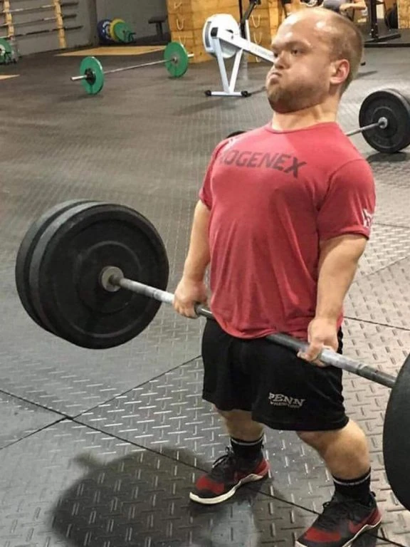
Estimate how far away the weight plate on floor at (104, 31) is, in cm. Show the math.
Endpoints: (103, 19), (104, 44)
Real size ≈ 37.9 cm
Size in the image = sqrt((104 - 103)^2 + (44 - 19)^2) = 25 px
Focal length ≈ 820 px
Distance from the camera = focal length * real size / size in the image = 820 * 37.9 / 25 = 1243.1 cm
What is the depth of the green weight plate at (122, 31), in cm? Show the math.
Endpoints: (122, 20), (122, 43)
Real size ≈ 35.5 cm
Size in the image = 43 - 20 = 23 px
Distance from the camera = focal length * real size / size in the image = 820 * 35.5 / 23 = 1265.7 cm
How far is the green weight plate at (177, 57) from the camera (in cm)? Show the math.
Endpoints: (176, 41), (176, 78)
Real size ≈ 37.2 cm
Size in the image = 78 - 41 = 37 px
Distance from the camera = focal length * real size / size in the image = 820 * 37.2 / 37 = 824.4 cm
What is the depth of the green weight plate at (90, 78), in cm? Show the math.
Endpoints: (87, 56), (97, 94)
Real size ≈ 36.2 cm
Size in the image = sqrt((97 - 87)^2 + (94 - 56)^2) = 39 px
Distance from the camera = focal length * real size / size in the image = 820 * 36.2 / 39 = 761.1 cm
